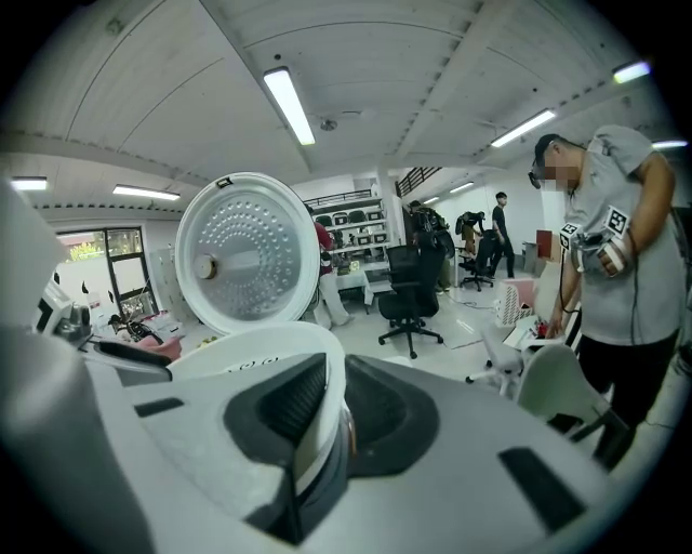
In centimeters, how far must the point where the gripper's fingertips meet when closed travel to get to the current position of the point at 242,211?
23.7

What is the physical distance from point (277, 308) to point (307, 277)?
2.84 inches

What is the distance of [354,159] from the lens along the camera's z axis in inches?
118.48

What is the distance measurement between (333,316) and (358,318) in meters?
0.420

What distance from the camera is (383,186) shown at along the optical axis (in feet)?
10.097

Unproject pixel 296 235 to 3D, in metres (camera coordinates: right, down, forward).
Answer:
(-0.057, -0.060, 0.227)

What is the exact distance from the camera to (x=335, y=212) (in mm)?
3006

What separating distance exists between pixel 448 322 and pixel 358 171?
3.235 meters

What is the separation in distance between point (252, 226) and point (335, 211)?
3020 mm

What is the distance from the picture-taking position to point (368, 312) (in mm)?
2526

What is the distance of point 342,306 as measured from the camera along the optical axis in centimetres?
221.0

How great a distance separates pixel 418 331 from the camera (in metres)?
1.599

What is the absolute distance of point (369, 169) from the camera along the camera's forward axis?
3059 millimetres

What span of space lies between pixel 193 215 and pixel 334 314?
6.834 feet

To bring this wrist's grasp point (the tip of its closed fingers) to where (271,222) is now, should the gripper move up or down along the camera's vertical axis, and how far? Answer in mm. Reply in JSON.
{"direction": "up", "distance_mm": 134}

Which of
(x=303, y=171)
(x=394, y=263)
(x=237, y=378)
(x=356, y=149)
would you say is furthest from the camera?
(x=303, y=171)

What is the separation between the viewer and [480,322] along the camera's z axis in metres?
1.600

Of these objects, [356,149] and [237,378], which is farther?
[356,149]

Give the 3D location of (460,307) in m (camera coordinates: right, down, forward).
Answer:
(1.844, 0.462, 2.068)

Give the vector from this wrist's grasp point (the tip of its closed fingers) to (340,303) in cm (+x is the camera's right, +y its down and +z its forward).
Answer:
(5.9, 30.7, 206.9)

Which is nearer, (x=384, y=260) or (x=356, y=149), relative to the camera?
(x=356, y=149)

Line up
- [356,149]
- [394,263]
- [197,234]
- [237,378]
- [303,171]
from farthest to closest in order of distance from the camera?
[303,171] → [356,149] → [394,263] → [197,234] → [237,378]

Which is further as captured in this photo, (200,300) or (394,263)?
(394,263)

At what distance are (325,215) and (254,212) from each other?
2.966 meters

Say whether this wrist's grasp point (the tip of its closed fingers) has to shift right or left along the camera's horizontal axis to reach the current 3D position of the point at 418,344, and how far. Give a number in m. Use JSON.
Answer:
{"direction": "right", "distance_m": 0.886}

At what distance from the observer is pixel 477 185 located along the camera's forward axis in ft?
11.546

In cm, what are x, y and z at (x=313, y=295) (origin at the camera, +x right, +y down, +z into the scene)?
(-3.2, 2.7, 22.5)
